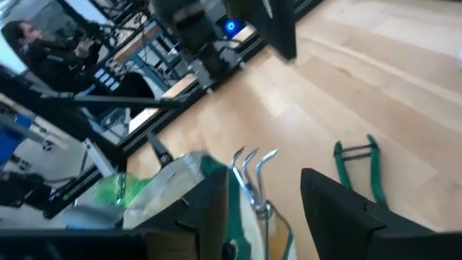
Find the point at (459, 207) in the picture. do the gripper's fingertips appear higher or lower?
In the picture, the gripper's fingertips appear higher than the point at (459, 207).

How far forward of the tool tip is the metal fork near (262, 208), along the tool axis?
Roughly 9.6cm.

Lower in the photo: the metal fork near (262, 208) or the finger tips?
The metal fork near (262, 208) is lower in the photo.

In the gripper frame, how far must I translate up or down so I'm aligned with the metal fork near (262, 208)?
Offset is 8.7cm down.

